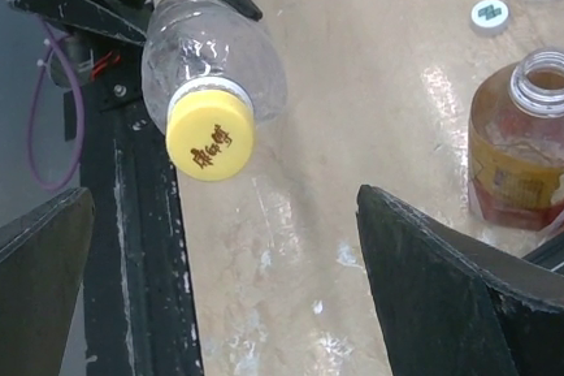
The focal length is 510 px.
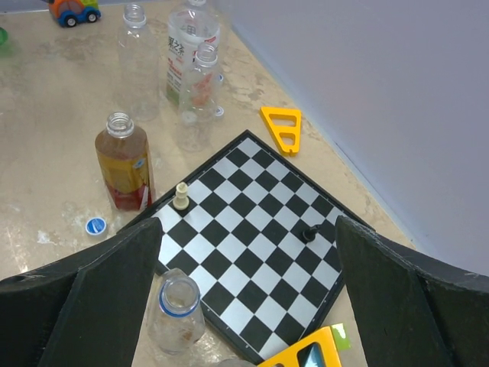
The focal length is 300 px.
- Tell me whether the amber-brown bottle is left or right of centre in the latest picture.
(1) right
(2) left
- 2
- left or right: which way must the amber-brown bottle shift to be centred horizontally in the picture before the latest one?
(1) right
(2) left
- 2
